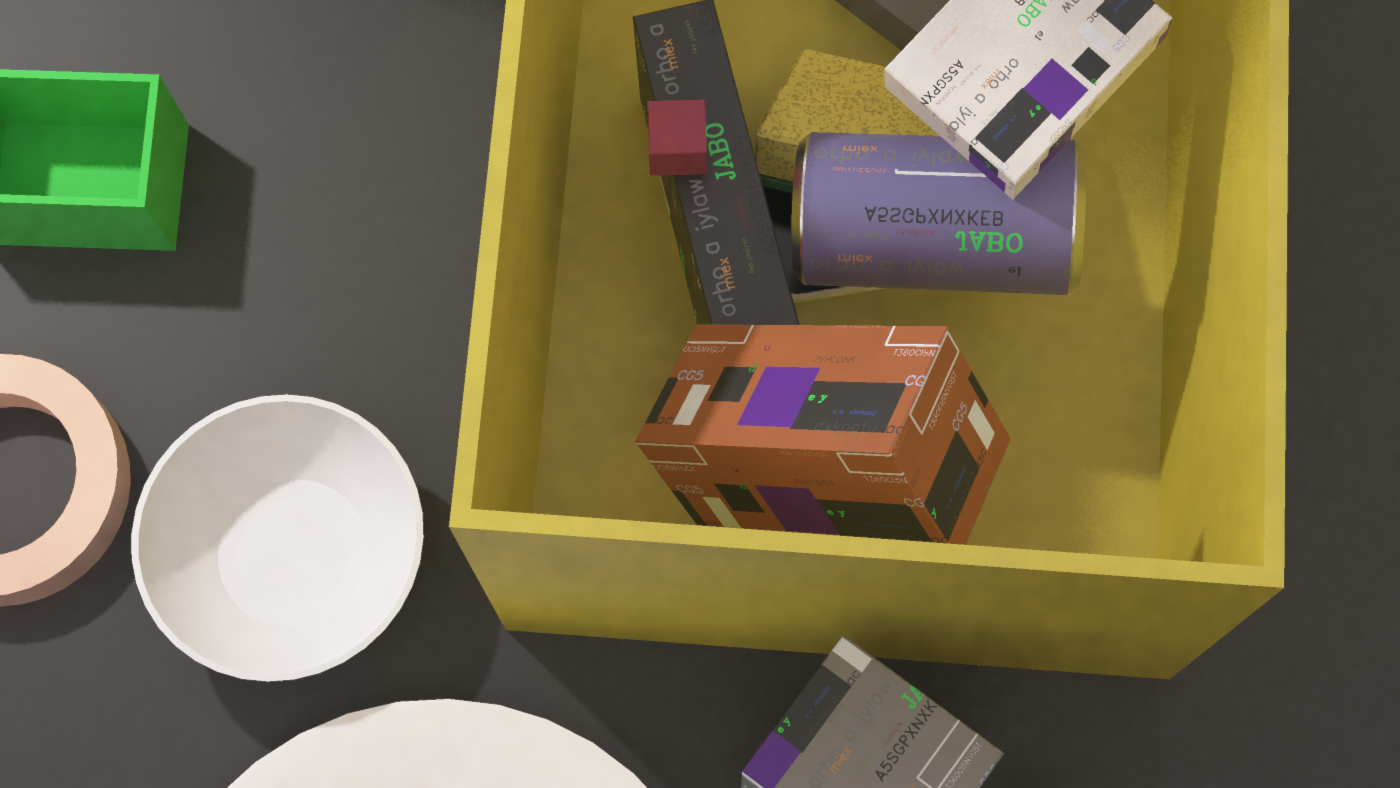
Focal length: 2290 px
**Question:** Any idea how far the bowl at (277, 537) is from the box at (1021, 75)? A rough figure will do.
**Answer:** Approx. 40 cm.

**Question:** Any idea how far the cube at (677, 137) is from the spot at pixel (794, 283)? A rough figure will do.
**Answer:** Approx. 13 cm.

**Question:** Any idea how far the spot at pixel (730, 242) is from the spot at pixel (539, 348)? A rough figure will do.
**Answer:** Approx. 11 cm.

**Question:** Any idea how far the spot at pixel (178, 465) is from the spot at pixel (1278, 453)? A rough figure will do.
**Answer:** Approx. 49 cm.

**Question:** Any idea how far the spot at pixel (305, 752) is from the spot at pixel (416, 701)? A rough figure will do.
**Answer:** Approx. 5 cm.

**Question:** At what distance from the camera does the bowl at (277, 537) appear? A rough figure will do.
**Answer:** Approx. 105 cm.

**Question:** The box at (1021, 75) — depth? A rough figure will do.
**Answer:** Approx. 93 cm.

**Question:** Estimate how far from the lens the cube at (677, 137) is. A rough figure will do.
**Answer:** Approx. 97 cm.

